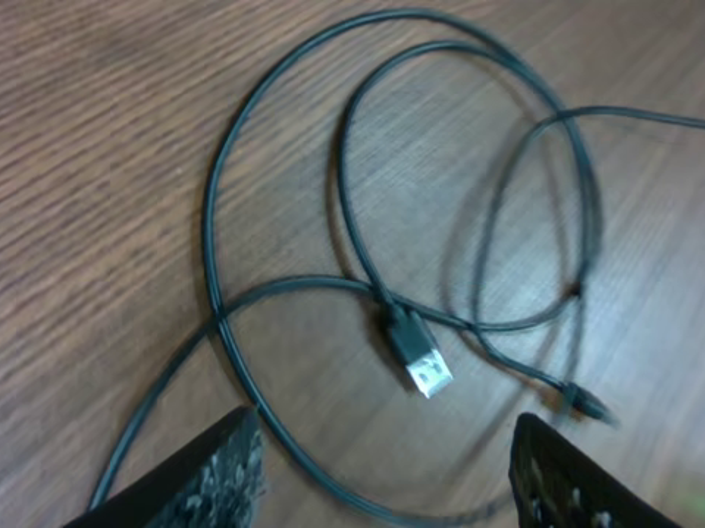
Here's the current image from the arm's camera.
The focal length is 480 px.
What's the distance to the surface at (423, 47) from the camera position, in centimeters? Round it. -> I'd say 19 centimeters.
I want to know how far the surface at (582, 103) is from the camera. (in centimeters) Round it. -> About 23 centimeters from the camera.
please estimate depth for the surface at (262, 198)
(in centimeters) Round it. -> That's 15 centimeters.
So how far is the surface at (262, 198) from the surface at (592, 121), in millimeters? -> Around 181 millimeters, point to point.
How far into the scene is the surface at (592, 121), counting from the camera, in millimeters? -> About 236 millimeters.
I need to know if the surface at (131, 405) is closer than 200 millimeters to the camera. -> Yes
